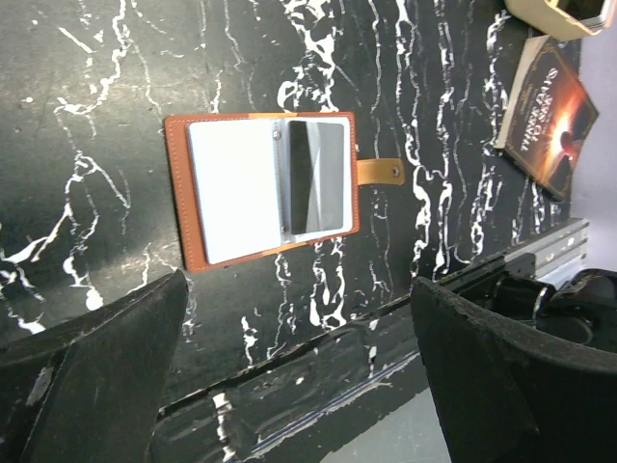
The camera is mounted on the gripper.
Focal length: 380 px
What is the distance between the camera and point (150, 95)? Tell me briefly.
Approximately 22.9 cm.

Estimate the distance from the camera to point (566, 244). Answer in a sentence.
I'd say 62.2 cm.

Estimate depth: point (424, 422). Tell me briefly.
Close to 45.8 cm.

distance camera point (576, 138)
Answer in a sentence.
I'd estimate 55.9 cm.

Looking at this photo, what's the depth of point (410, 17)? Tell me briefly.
Close to 34.5 cm.

